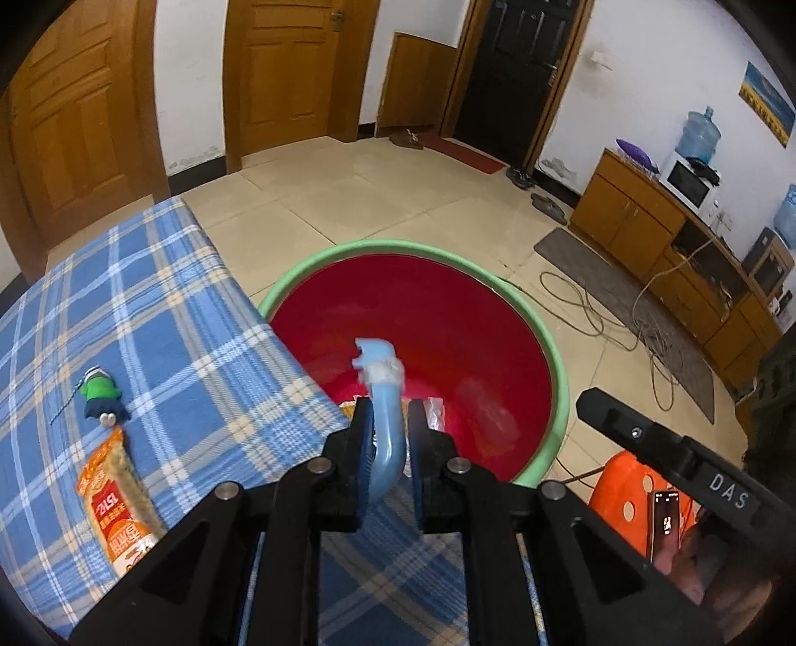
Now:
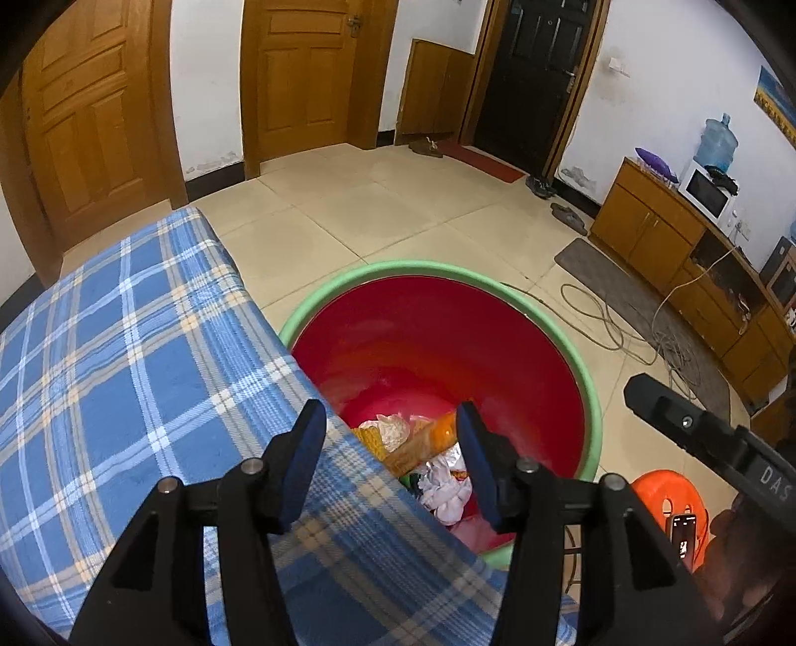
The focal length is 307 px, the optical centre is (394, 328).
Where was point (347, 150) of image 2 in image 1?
[328, 143]
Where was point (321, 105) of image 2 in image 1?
[303, 99]
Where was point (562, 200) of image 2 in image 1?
[542, 190]
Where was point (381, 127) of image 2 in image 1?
[362, 120]
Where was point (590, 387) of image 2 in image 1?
[556, 355]
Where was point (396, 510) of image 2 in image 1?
moved
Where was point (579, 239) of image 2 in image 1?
[559, 228]
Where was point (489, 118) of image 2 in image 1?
[471, 110]
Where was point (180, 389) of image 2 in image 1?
[165, 358]
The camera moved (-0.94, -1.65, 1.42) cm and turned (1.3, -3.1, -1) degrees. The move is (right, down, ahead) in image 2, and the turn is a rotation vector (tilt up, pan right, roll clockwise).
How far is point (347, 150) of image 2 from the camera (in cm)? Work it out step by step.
Match in image 1: (328, 143)
Lens distortion: too large to triangulate
Depth by eye ~ 185.0 cm
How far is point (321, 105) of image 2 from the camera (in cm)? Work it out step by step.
Match in image 1: (303, 99)
Lens distortion: too large to triangulate
Depth by eye ~ 160.1 cm
